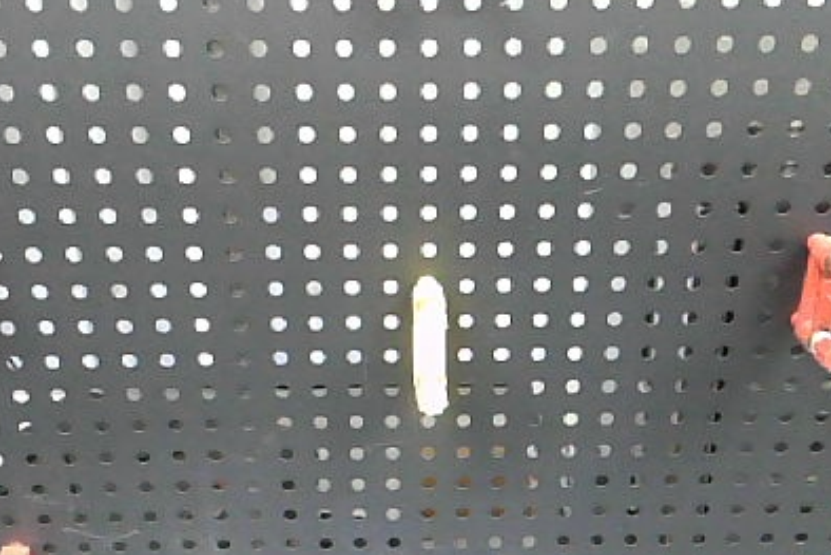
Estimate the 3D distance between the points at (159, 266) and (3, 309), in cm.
6.9
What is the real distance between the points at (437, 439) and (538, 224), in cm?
10.6
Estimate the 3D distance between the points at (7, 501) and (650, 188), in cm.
31.2
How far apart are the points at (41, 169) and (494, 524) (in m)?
0.245
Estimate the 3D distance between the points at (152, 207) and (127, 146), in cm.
2.5
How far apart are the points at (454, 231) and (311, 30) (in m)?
0.094
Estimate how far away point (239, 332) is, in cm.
43.5
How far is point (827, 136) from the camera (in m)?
0.407
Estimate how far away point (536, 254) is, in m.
0.424
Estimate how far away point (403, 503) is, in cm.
47.4
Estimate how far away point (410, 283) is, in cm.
42.8
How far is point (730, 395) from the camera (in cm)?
45.5
